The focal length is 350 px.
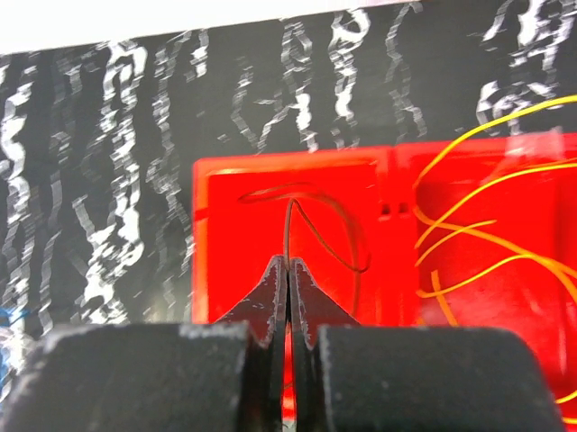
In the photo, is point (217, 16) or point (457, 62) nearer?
point (457, 62)

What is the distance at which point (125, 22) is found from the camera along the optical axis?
1.077 ft

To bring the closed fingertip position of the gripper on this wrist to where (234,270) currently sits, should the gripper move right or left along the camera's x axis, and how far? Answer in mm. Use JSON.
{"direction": "left", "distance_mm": 39}

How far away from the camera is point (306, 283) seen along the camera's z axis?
0.369 feet

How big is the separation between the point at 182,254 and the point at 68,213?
0.132 m

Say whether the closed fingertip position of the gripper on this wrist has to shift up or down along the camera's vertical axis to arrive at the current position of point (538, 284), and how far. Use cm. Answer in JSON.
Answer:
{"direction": "down", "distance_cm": 2.5}

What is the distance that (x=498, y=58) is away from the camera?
255 millimetres

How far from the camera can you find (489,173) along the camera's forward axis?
20.7 cm

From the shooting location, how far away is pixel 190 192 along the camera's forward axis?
311mm

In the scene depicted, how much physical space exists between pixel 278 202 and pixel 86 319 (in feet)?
0.717

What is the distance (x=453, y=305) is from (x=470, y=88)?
15.9 cm

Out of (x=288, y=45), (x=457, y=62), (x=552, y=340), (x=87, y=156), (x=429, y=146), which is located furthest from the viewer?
(x=87, y=156)

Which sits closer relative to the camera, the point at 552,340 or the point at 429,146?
the point at 429,146

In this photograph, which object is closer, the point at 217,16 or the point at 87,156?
the point at 217,16

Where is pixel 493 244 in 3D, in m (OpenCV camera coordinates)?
(0.141, 0.017, 0.245)

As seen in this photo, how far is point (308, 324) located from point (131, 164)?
0.988 ft

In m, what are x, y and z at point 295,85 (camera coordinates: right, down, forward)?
(0.003, -0.112, 0.292)

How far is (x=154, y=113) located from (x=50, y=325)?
0.229 metres

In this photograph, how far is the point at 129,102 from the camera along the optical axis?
1.087 feet

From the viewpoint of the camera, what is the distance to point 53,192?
1.140 ft

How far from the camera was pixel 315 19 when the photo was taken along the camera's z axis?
29.1 centimetres

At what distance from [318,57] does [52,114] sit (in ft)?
0.895

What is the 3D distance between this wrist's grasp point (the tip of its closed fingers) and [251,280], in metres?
0.141

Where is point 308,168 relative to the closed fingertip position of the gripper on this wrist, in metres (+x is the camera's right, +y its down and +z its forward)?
(0.011, -0.049, 0.055)

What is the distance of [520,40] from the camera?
25.2 cm

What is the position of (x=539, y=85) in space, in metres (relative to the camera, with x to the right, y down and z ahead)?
(0.176, -0.096, 0.248)

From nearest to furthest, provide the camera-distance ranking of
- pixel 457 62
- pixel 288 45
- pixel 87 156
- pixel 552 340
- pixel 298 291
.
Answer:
pixel 298 291, pixel 552 340, pixel 457 62, pixel 288 45, pixel 87 156
